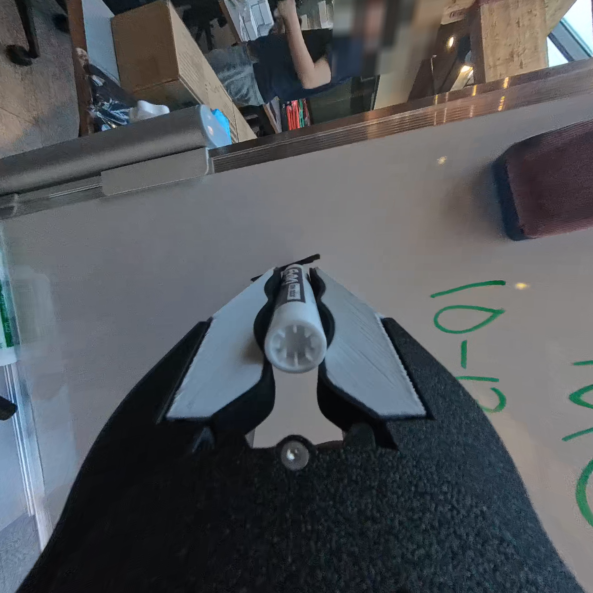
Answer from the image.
depth separation the spot at pixel (x=431, y=389) to the spot at pixel (x=307, y=197)	11.0 cm
distance from camera to the spot at pixel (x=494, y=109)	15.3 cm
farther from camera (the spot at pixel (x=520, y=510) vs the spot at pixel (x=535, y=14))	the spot at pixel (x=535, y=14)
the spot at pixel (x=285, y=194) depth value	18.4 cm
measured distance the spot at pixel (x=431, y=389) to the spot at pixel (x=129, y=45)	75.0 cm
the spot at pixel (x=129, y=45) observed depth	48.2 cm
3D dist the spot at pixel (x=285, y=194) to the spot at pixel (x=535, y=14)	406.7 cm
distance the spot at pixel (x=494, y=109) to the spot at pixel (x=307, y=197)	12.4 cm
